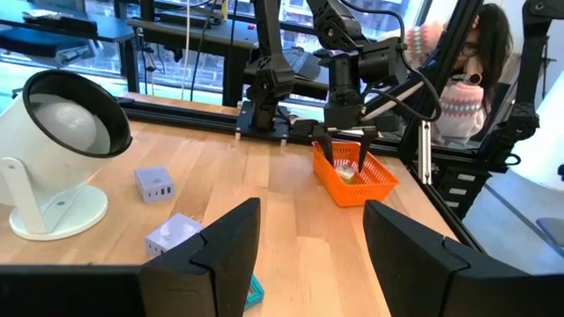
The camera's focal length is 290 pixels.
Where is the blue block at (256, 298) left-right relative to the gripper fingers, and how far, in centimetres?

Left: 4.2cm

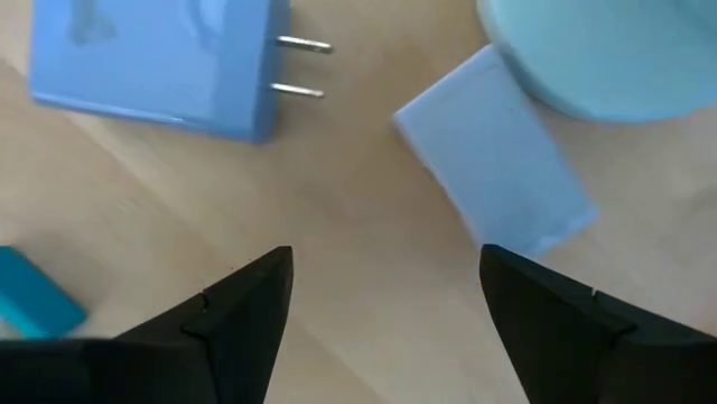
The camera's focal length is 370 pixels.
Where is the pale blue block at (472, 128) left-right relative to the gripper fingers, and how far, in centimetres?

Right: 2.4cm

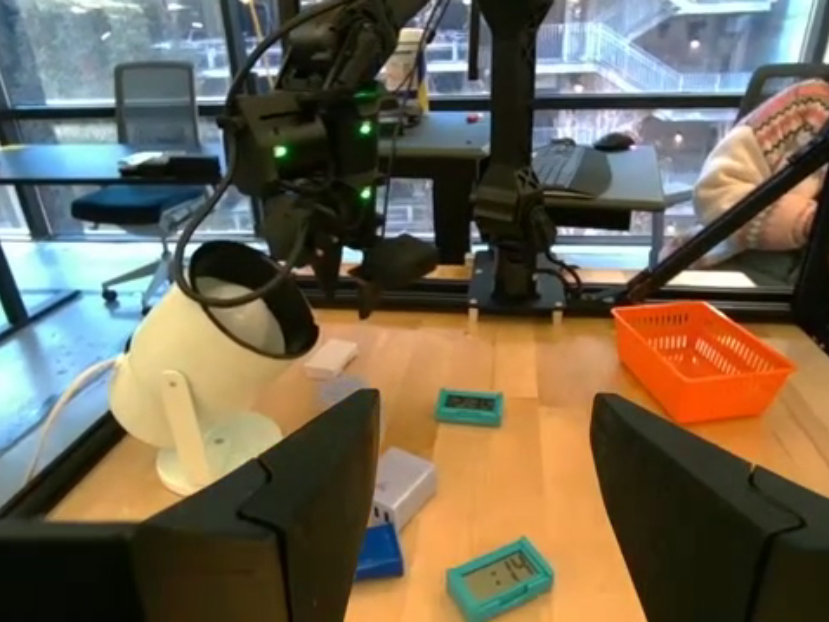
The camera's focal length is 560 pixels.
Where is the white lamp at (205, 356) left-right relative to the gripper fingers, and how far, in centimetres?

Left: 16.5cm

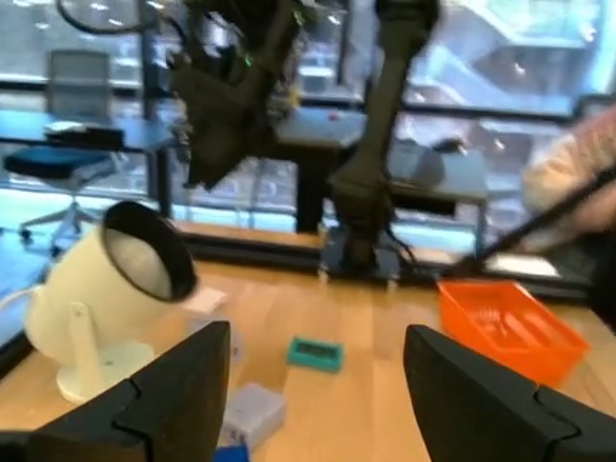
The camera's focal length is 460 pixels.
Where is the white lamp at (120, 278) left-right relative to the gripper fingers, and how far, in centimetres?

Left: 13.5cm

